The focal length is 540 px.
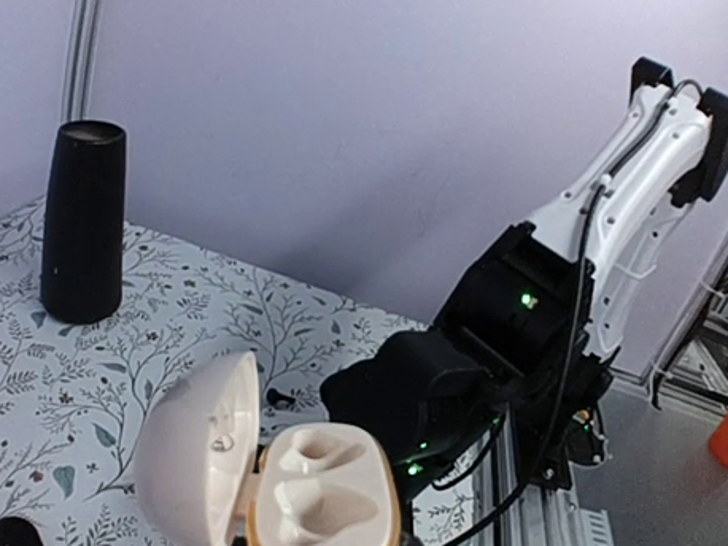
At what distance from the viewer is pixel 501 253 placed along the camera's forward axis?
1.081 ft

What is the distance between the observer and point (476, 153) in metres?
0.71

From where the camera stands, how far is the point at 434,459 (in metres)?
0.33

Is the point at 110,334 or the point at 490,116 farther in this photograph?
the point at 490,116

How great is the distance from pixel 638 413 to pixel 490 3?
2.026ft

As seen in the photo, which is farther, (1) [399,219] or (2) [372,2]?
(1) [399,219]

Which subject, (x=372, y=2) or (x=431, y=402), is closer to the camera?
(x=431, y=402)

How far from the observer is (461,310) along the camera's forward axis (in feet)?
1.09

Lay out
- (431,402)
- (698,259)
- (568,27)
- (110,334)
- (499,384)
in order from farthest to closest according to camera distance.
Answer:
(698,259) > (568,27) > (110,334) > (499,384) > (431,402)

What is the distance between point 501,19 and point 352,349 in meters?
0.47

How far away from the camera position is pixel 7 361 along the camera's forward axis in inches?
17.98

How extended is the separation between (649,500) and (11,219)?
3.097 ft

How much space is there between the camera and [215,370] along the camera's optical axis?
0.279 ft

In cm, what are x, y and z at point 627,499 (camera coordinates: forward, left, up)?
(56.0, -31.9, -26.6)

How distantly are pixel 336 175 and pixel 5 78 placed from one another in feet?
1.58

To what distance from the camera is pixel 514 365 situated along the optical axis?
313 mm

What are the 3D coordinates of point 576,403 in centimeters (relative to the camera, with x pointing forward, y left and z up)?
(56.1, -23.7, -14.4)

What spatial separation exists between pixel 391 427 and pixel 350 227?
21.37 inches

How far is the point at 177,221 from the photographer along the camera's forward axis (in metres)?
0.82

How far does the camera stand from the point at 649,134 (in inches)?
13.48

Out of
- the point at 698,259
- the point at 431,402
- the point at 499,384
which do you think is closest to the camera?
the point at 431,402

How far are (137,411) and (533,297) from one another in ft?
1.21

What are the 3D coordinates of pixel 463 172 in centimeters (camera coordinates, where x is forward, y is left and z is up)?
(72.8, -13.7, 13.8)
